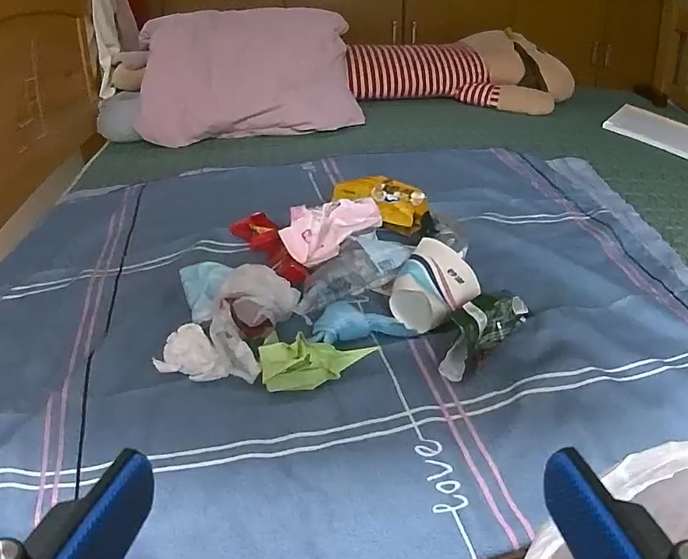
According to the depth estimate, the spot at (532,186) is 751 mm from the camera.
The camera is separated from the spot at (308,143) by 922 mm.
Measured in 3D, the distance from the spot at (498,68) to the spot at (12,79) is 1146 mm.
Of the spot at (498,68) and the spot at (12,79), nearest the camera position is the spot at (12,79).
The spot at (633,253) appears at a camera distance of 587 mm.
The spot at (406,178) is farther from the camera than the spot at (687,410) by 405 mm.
